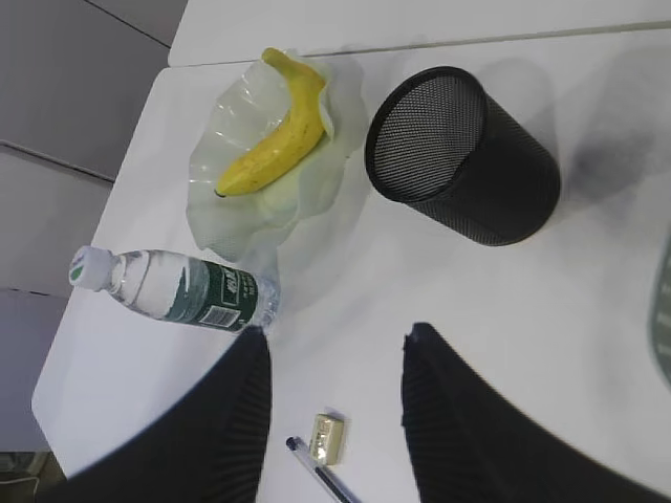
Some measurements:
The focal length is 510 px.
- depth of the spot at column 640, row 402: 27.3 centimetres
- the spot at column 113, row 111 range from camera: 138.4 centimetres
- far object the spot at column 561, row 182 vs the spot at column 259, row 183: the spot at column 259, row 183
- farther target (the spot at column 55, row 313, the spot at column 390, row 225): the spot at column 55, row 313
